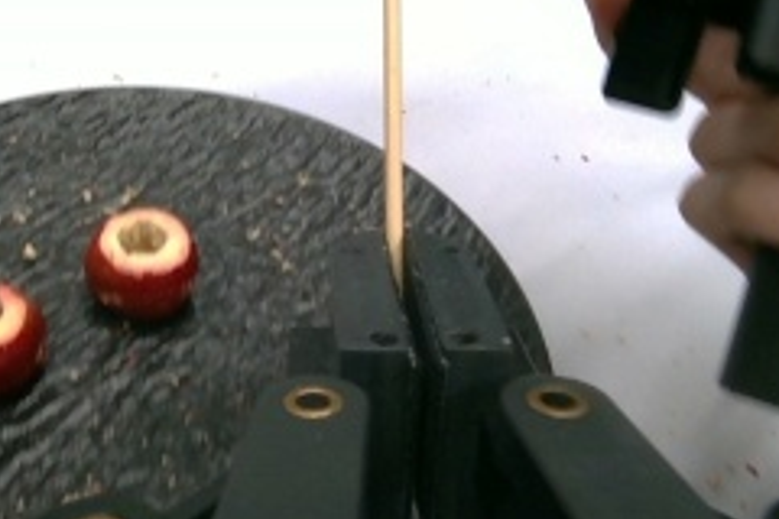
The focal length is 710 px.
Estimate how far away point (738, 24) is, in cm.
15.3
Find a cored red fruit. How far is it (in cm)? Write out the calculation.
Location: (141, 248)
Endpoints: (86, 264), (196, 264)
Apparent span = 196 - 86 = 110 px
Actual span: about 2.9 cm
Distance from the camera = focal length * actual span / apparent span = 710 * 2.9 / 110 = 18.7 cm
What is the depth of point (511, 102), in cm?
34.5
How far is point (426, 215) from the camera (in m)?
0.237
